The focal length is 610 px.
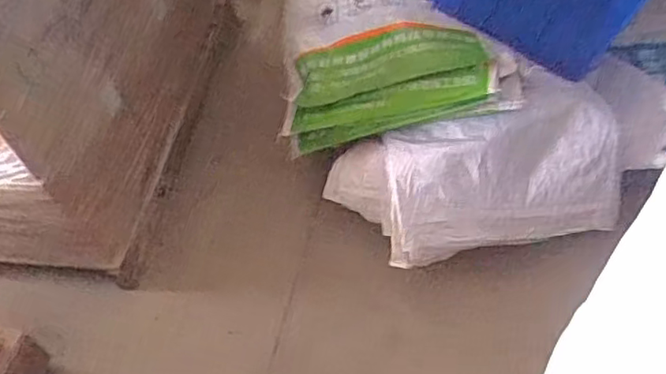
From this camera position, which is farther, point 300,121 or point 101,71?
point 300,121

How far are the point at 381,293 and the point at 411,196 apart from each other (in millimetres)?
252

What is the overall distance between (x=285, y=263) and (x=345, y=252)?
175 millimetres

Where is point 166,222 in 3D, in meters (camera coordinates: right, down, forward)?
(-0.439, 0.092, 1.601)

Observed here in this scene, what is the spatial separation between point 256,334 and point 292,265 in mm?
211

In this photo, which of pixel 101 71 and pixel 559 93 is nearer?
pixel 101 71

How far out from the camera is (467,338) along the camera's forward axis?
1.480 metres

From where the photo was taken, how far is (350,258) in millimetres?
1514

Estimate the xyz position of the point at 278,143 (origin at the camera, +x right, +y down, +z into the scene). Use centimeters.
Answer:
(-14.9, -11.7, 165.2)

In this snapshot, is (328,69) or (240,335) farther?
(328,69)

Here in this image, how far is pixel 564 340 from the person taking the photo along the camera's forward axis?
1.270ft

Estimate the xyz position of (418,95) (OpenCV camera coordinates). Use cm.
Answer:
(21.6, -23.1, 153.4)

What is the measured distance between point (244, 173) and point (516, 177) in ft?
2.312

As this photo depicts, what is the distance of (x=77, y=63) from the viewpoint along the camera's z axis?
135.2 cm

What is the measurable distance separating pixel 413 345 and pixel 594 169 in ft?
2.075

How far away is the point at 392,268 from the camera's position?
1502 mm

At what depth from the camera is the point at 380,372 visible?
1.445m

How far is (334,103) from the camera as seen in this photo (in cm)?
158.8

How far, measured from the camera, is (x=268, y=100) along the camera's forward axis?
5.286 ft

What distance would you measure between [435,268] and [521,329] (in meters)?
0.256

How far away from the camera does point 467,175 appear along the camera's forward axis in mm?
1468
